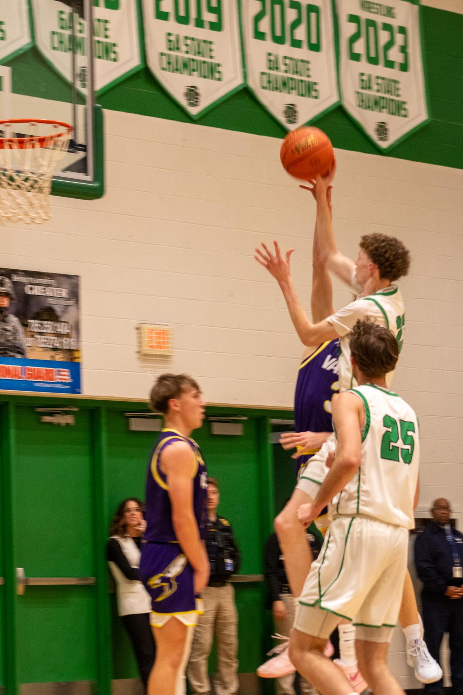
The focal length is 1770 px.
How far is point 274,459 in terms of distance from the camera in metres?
18.9

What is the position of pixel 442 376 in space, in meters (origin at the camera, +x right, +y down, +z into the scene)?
(2.39, 0.33, 20.05)

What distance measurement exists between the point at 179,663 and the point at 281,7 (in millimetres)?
11477

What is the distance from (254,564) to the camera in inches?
685

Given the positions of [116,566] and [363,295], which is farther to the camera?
[116,566]

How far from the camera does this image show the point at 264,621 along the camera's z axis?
17139 millimetres

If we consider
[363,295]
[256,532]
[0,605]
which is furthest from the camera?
[256,532]

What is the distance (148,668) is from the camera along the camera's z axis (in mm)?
14913

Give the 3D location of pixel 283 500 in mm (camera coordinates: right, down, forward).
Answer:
(542, 1590, 18342)

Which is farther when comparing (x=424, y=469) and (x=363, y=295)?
(x=424, y=469)

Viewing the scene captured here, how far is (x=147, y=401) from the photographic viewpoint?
1684 centimetres

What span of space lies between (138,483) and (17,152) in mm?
5089

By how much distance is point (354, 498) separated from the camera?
7.75 meters

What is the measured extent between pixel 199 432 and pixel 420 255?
4173 millimetres

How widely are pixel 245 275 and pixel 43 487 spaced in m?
3.63

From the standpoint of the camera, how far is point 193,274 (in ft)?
58.0

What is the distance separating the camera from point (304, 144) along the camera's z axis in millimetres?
10805

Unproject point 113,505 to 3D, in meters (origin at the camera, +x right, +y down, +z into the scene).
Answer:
(-1.09, 1.45, 16.30)

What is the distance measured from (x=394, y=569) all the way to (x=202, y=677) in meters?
7.95

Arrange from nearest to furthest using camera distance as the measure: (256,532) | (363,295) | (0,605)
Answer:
1. (363,295)
2. (0,605)
3. (256,532)

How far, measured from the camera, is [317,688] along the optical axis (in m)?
7.69

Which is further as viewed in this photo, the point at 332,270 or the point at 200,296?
the point at 200,296

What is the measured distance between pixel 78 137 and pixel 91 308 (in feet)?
12.1
